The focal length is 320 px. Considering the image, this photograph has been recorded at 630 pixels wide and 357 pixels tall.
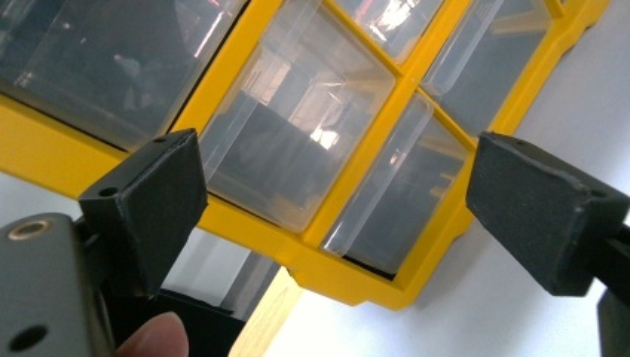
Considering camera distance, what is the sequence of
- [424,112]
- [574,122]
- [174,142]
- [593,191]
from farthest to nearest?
[574,122] → [424,112] → [174,142] → [593,191]

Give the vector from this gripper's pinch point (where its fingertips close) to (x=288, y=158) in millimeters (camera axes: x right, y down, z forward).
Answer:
(-19, -7, 74)

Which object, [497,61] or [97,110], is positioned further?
[497,61]

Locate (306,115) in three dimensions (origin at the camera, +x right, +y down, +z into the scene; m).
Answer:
(-0.004, -0.035, 0.181)

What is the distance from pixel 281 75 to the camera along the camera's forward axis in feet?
0.555

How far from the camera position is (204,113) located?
0.154 metres

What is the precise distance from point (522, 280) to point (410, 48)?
0.163 metres

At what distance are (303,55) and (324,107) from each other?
0.099 ft

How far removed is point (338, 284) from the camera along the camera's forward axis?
8.21 inches

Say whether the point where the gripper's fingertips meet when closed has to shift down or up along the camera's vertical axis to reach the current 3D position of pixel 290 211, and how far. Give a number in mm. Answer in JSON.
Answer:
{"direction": "down", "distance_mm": 25}

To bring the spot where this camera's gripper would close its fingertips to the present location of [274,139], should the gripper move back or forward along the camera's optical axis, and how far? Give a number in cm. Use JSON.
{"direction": "forward", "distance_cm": 6.8}

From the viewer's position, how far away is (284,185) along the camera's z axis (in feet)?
0.606

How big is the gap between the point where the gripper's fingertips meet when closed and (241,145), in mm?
76

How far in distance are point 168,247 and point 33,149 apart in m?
0.091

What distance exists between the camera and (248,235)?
0.176 metres

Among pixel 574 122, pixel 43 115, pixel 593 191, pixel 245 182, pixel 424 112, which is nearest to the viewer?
pixel 593 191

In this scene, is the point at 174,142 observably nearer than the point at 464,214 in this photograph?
Yes

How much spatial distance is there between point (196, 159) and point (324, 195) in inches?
4.33

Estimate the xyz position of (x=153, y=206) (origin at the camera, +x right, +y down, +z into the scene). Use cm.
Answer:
(-3.8, 0.6, 7.5)

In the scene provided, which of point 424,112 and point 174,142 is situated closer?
point 174,142

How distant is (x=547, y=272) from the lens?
7.2 cm

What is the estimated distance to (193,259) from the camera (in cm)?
133.9

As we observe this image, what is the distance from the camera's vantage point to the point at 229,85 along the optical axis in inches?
6.13

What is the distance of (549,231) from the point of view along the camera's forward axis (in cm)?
7.1

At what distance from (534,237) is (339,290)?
0.499 ft

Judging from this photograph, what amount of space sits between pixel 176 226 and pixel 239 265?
145.2cm

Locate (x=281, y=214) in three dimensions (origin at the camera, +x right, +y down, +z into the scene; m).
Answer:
(-0.019, 0.021, 0.188)
